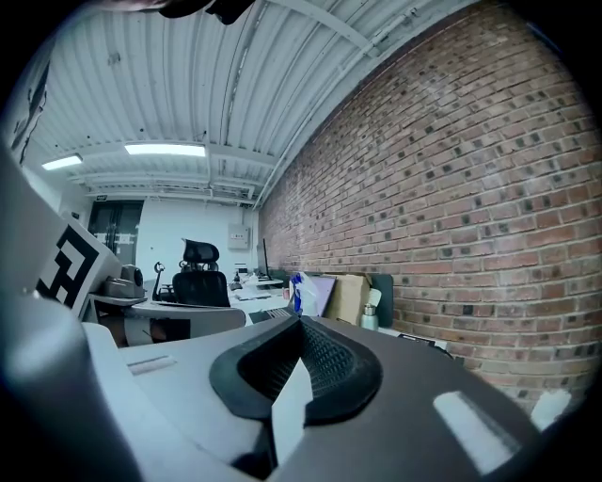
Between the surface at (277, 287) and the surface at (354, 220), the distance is 97.2 cm.
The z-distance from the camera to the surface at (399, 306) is 56.2 cm.
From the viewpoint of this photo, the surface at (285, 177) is 183.2 cm away.
